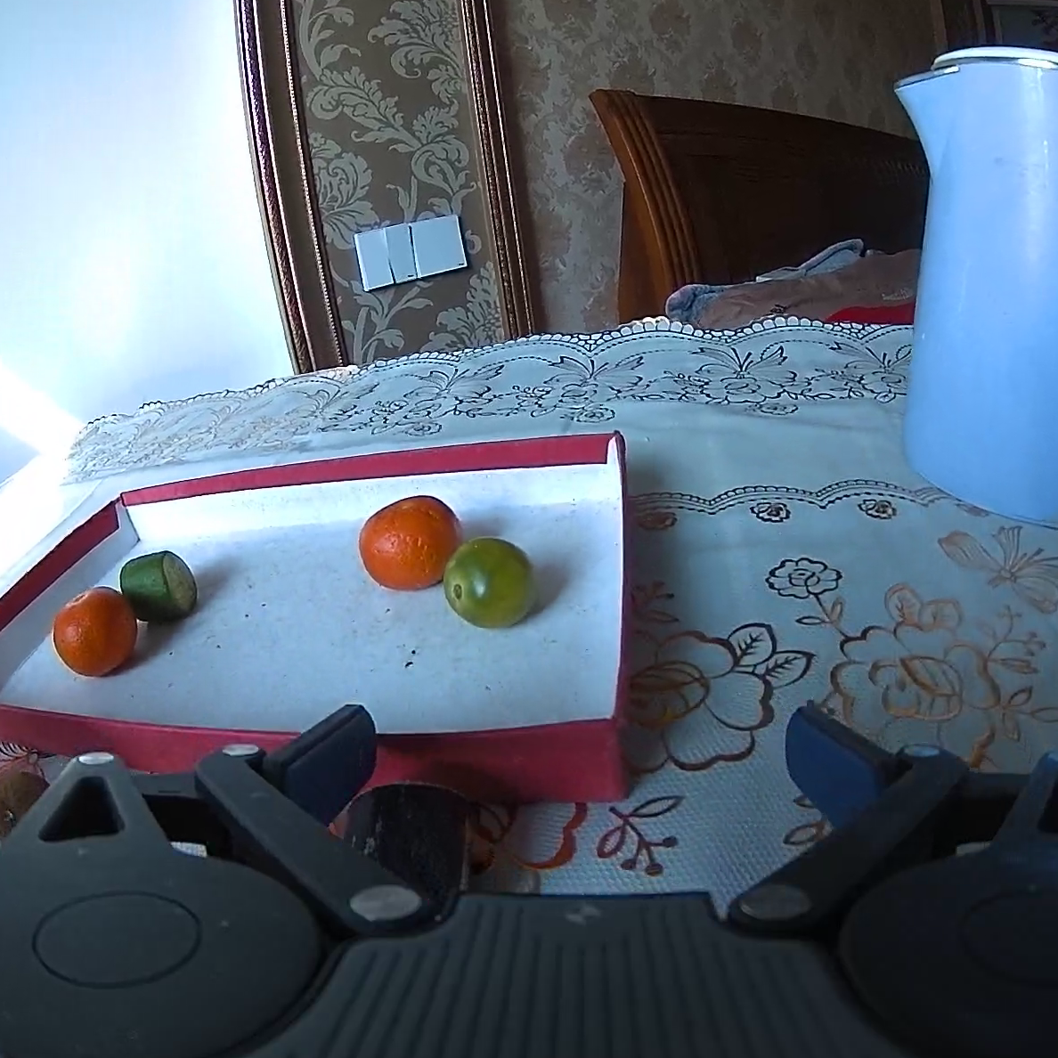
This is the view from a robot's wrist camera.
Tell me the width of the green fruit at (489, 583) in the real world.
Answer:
approx. 3.3cm
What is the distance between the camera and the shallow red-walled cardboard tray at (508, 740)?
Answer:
approx. 16.4cm
